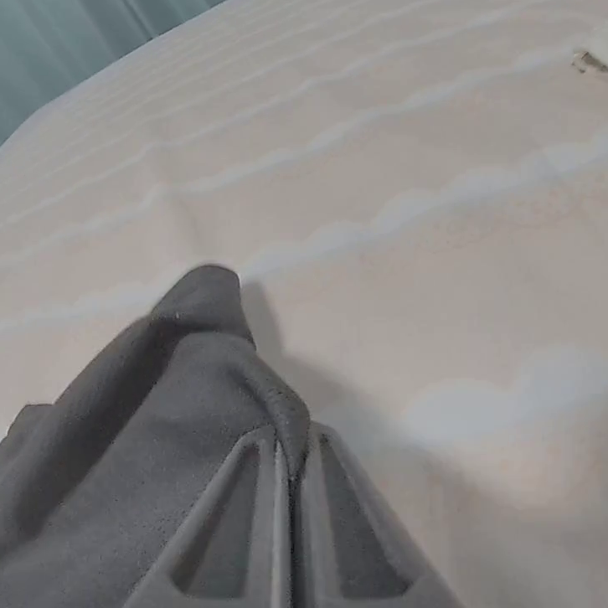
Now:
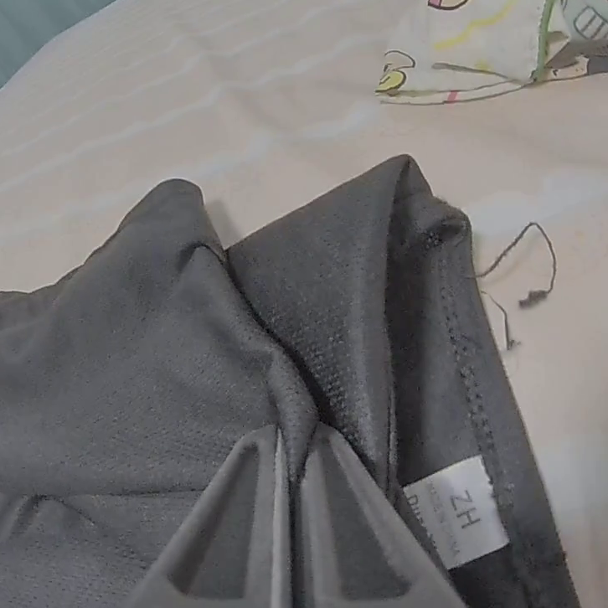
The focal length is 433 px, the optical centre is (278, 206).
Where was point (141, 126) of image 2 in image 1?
hidden
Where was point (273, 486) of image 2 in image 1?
on the gripper
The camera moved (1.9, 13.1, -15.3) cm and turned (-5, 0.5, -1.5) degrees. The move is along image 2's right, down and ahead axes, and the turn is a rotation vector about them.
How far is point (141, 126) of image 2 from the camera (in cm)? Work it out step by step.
Match in image 1: hidden, so can't triangulate
Depth ≈ 29.5 cm
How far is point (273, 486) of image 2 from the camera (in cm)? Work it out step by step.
Match in image 1: it moves with the camera, so can't triangulate
Depth ≈ 6.9 cm
